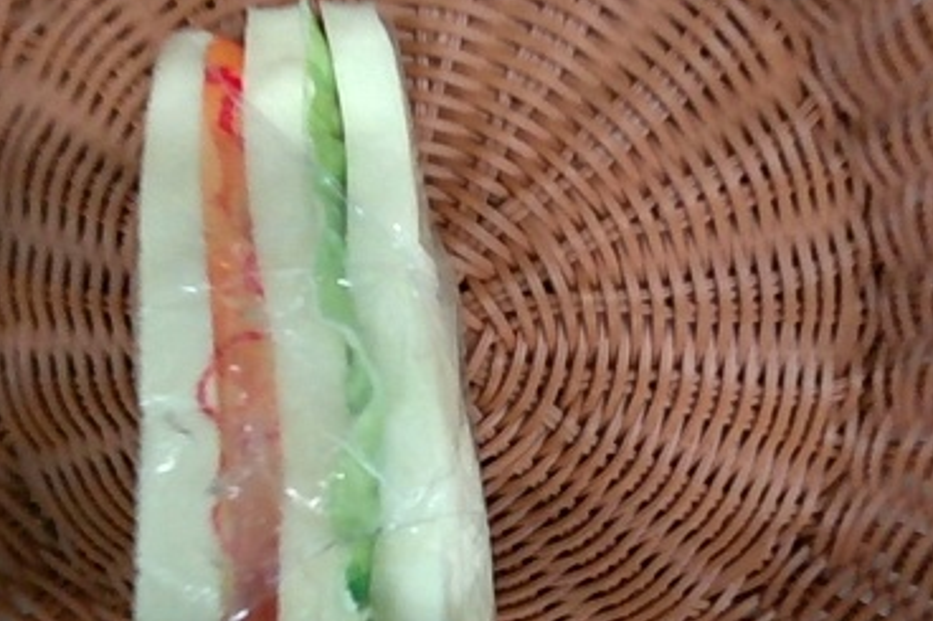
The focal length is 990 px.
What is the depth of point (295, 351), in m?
0.156
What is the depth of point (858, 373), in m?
0.228
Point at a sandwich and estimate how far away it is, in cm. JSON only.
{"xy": [308, 452], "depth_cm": 15.1}
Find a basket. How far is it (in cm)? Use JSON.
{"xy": [911, 221], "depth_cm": 20.8}
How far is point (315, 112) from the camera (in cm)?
17.3
